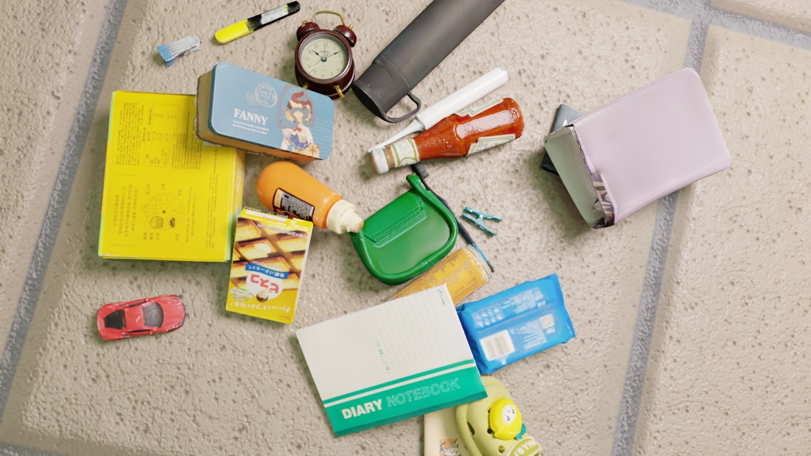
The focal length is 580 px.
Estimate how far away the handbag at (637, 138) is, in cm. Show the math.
Edge pixels: (564, 185), (713, 110)
Physical span across the line of sight ≈ 21.8 cm
Apparent span = sqrt((713 - 564)^2 + (185 - 110)^2) = 167 px
Depth = focal length * physical span / apparent span = 580 * 21.8 / 167 = 75.7 cm
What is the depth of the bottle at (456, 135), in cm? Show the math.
Edge pixels: (372, 161), (522, 116)
Physical span across the line of sight ≈ 20.8 cm
Apparent span = sqrt((522 - 372)^2 + (161 - 116)^2) = 157 px
Depth = focal length * physical span / apparent span = 580 * 20.8 / 157 = 76.8 cm
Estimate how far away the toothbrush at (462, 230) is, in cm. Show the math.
Edge pixels: (414, 164), (494, 270)
Physical span across the line of sight ≈ 18.1 cm
Apparent span = sqrt((494 - 414)^2 + (270 - 164)^2) = 133 px
Depth = focal length * physical span / apparent span = 580 * 18.1 / 133 = 78.9 cm
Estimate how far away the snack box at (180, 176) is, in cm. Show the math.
Edge pixels: (171, 94), (171, 260)
Physical span across the line of sight ≈ 21.1 cm
Apparent span = 260 - 94 = 166 px
Depth = focal length * physical span / apparent span = 580 * 21.1 / 166 = 73.7 cm
